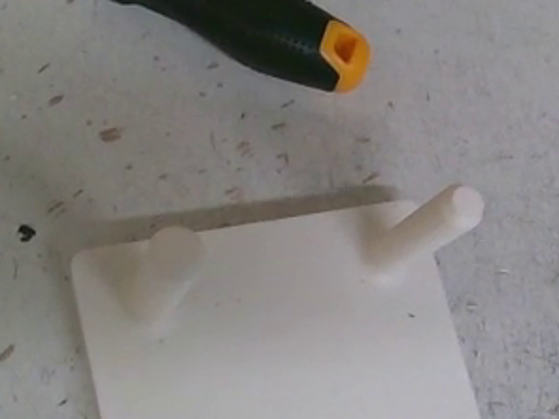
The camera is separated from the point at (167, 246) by 181 mm.
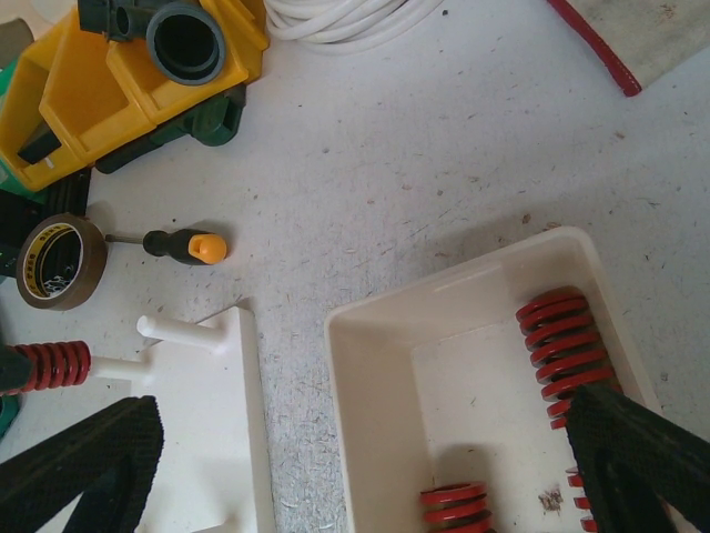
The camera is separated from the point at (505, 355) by 208 mm.
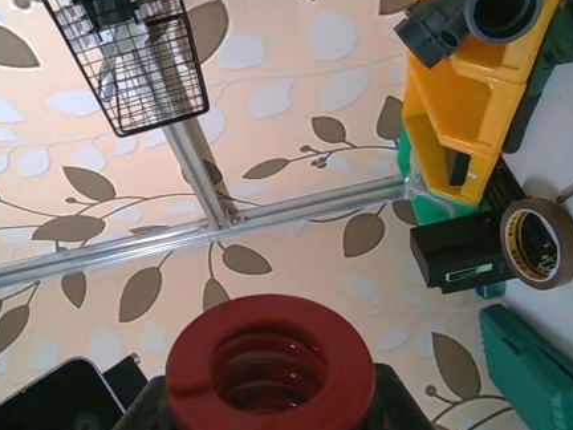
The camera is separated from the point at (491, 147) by 600 mm.
